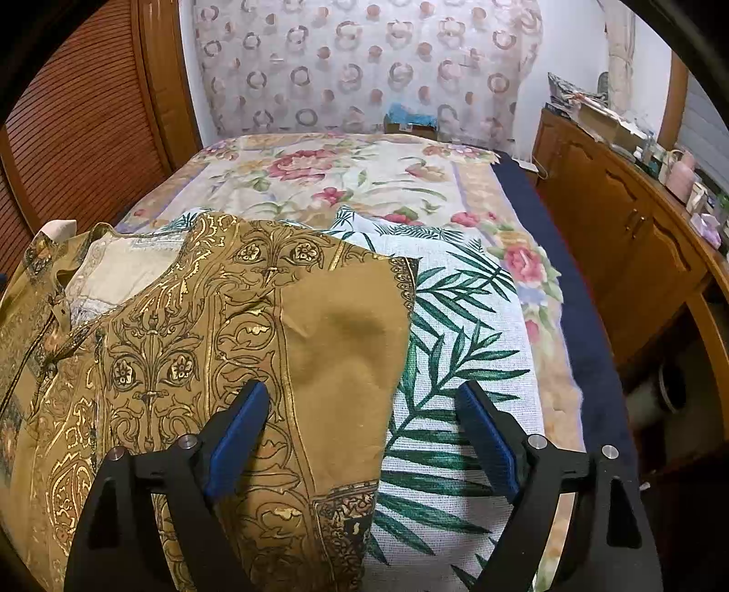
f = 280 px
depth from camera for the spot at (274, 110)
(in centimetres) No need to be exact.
About 148 centimetres.

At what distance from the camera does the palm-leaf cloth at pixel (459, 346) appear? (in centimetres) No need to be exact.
Maybe 13 centimetres.

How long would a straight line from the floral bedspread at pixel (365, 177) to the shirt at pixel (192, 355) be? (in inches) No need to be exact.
It comes to 31 inches.

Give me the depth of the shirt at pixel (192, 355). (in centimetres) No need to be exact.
12 centimetres or so.

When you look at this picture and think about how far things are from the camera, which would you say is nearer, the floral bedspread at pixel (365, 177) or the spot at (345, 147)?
Going with the floral bedspread at pixel (365, 177).

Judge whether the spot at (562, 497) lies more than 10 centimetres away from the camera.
yes

